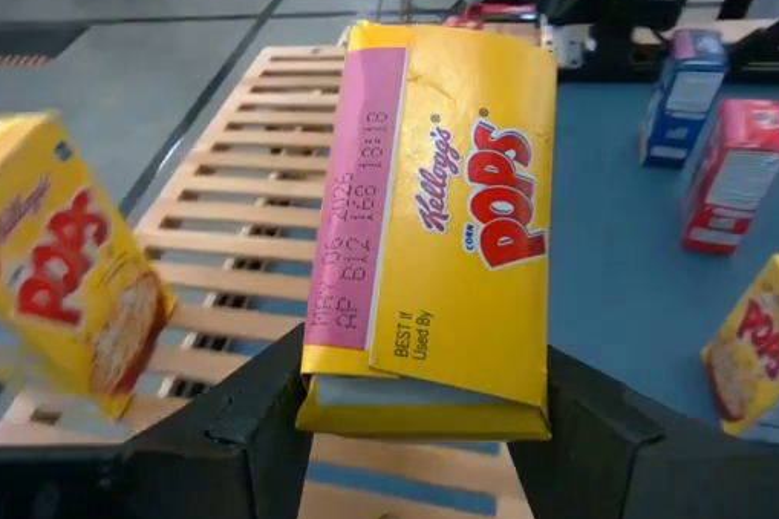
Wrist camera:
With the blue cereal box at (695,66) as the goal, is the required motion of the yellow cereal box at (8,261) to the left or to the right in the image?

right

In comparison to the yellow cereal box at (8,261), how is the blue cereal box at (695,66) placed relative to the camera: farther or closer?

farther

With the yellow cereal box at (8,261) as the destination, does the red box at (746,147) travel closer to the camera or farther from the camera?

closer

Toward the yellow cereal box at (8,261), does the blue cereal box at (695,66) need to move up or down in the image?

down

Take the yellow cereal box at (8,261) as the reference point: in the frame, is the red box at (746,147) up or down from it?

up

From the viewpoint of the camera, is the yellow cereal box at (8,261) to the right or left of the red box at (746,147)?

left

